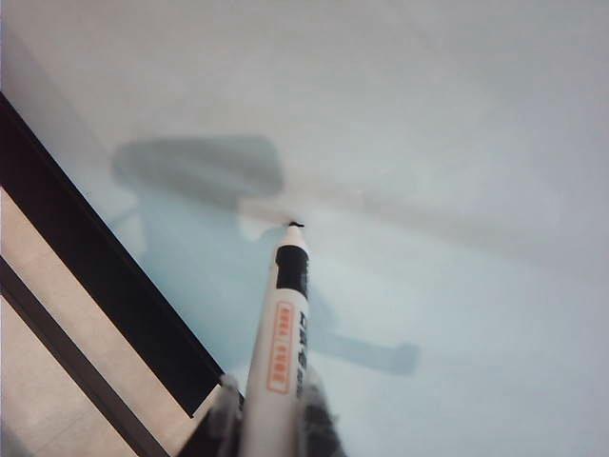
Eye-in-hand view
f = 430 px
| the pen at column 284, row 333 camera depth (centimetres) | 12.0 |
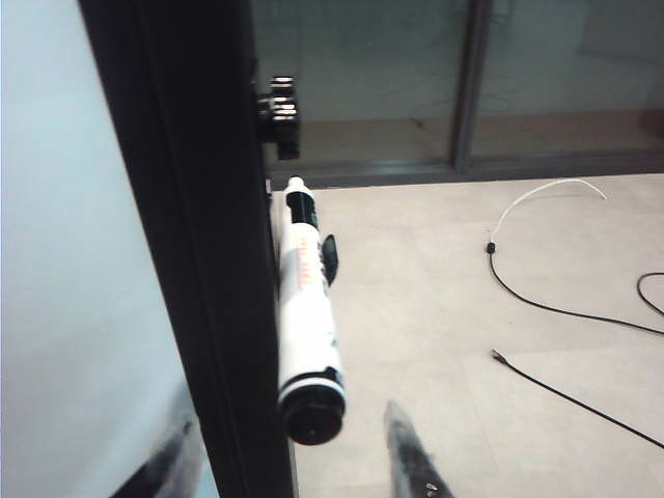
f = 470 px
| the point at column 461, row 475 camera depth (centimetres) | 94.1 |
